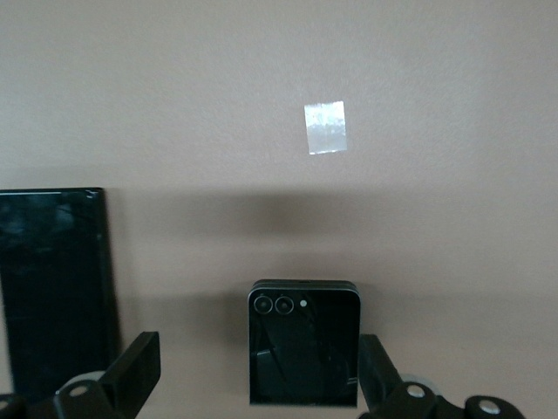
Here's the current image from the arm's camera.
Input: Which one's further back, pixel (365,353) or pixel (431,121)?
Output: Pixel (431,121)
Input: Please compute the straight-line distance between pixel (288,333) and pixel (135,59). Use m.
Output: Approximately 0.193 m
Input: Depth to pixel (135,59), please. Use m.
Output: Approximately 0.205 m
Input: What's the depth of pixel (288,333) in this frame? Use m.
Output: Approximately 0.209 m
Input: What's the range from the camera to pixel (499,284)? Use m.
Output: Approximately 0.220 m
